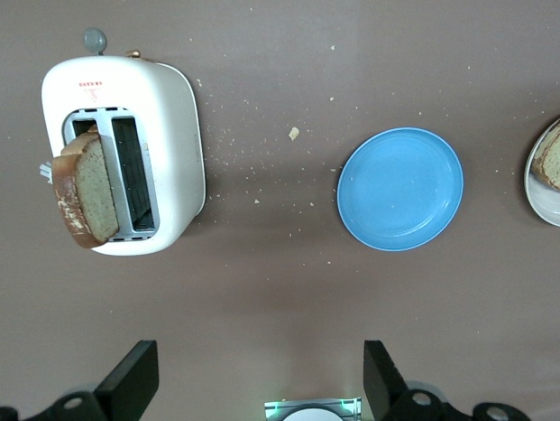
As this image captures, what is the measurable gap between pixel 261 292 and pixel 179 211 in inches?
10.26

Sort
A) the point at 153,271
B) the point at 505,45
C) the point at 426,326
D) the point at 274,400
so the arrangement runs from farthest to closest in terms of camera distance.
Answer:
the point at 274,400, the point at 426,326, the point at 153,271, the point at 505,45

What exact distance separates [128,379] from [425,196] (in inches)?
20.99

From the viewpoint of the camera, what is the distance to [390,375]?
117mm

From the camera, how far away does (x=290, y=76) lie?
0.511 meters

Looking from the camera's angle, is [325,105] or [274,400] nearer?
[325,105]

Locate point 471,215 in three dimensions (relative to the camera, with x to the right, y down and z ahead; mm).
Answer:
(322, 8, 580)

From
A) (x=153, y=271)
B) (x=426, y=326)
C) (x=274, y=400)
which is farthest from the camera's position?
(x=274, y=400)

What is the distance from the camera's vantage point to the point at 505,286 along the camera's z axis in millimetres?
622

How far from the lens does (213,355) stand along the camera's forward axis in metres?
0.660

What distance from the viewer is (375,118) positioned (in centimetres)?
53.0

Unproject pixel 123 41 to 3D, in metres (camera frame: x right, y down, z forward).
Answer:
(-0.219, -0.238, 0.493)

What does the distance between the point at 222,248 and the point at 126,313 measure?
0.718ft

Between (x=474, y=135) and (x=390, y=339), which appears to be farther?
(x=390, y=339)

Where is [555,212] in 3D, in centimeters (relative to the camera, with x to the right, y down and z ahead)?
(45.9, 0.4, 57.0)

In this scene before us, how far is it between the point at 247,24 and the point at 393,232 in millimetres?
389

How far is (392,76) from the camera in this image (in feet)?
1.680

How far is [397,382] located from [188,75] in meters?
0.498

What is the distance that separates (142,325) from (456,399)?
643 millimetres

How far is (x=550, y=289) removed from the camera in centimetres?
62.5

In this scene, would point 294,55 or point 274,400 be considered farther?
point 274,400

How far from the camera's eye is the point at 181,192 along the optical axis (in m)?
0.420

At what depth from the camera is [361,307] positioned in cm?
63.1
